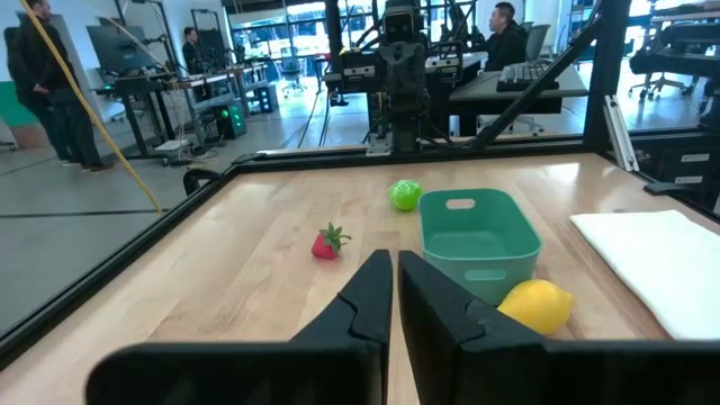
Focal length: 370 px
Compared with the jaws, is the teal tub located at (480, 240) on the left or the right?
right
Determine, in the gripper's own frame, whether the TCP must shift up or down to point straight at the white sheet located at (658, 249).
down
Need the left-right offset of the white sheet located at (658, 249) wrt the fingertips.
right by 29.2 cm
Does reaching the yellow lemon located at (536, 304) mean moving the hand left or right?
right
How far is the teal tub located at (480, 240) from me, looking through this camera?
43.1 cm
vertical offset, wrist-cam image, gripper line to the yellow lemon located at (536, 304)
down by 11.0 cm
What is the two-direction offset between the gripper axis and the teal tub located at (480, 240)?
right by 12.8 cm, down by 12.9 cm
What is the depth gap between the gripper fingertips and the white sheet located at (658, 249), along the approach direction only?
23.7 cm
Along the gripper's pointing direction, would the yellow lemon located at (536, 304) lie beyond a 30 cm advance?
no
